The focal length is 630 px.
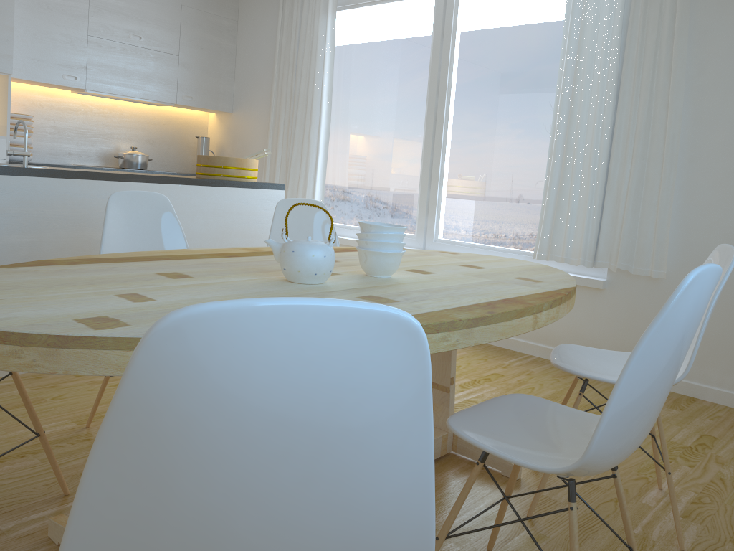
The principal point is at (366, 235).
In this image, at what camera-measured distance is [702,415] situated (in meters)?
3.09

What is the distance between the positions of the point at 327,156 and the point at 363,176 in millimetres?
445

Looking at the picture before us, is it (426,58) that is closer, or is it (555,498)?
(555,498)

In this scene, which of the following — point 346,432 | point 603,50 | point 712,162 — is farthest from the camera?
point 603,50

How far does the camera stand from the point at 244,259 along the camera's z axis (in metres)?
2.05

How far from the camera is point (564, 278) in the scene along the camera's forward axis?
221cm

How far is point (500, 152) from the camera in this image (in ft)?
13.9

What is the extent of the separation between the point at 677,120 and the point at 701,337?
1901 millimetres

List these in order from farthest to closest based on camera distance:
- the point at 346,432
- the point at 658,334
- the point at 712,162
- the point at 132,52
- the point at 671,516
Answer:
the point at 132,52, the point at 712,162, the point at 671,516, the point at 658,334, the point at 346,432

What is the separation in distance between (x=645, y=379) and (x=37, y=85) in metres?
5.05

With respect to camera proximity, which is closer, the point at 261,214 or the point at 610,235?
the point at 610,235

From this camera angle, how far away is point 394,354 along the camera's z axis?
61cm

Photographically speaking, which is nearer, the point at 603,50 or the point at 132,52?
the point at 603,50

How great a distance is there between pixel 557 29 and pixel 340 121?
1910mm

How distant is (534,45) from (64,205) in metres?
2.93

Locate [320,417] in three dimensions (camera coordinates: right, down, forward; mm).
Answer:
(-44, 171, 596)

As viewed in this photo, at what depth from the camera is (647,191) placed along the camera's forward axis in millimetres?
3458

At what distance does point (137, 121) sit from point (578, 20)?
388 centimetres

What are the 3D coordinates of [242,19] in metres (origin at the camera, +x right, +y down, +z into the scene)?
(-1.16, -2.01, 5.90)

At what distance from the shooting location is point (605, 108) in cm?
358

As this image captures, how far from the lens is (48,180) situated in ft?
9.58

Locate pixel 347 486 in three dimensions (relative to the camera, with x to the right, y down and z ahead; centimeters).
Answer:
(-2, 25, 64)

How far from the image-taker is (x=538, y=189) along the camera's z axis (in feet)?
13.3
